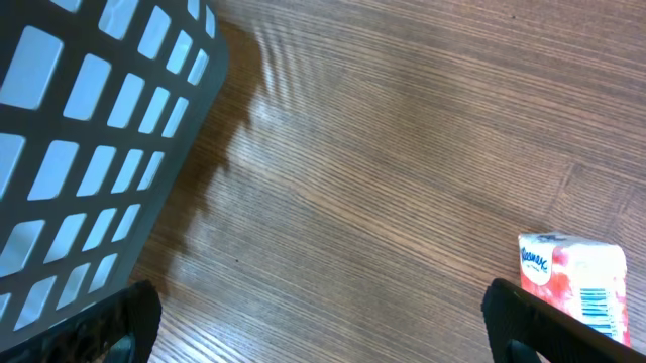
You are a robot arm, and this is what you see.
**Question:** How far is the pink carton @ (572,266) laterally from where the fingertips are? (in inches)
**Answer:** 5 inches to the right

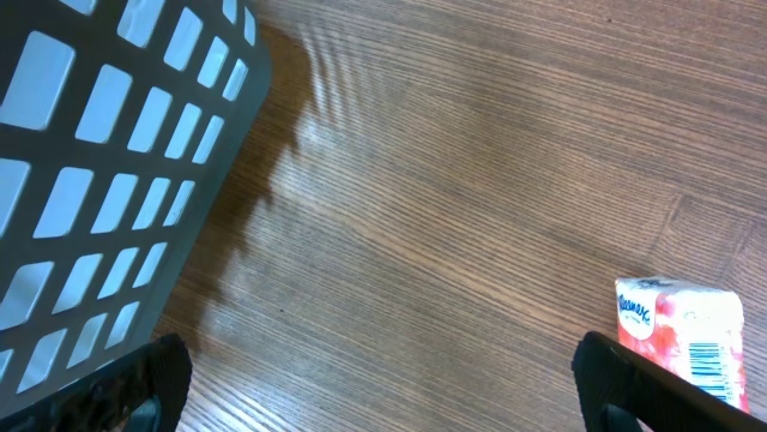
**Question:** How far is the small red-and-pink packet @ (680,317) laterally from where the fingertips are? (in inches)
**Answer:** 5 inches to the right

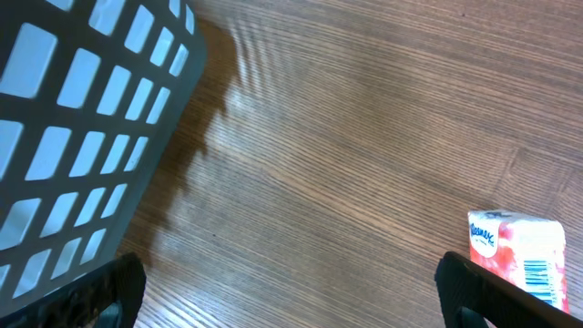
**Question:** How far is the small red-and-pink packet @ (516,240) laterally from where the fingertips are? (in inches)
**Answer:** 5 inches to the right

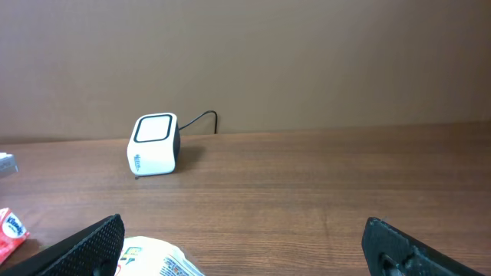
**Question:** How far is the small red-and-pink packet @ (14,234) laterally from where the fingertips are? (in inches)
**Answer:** 13 inches to the left

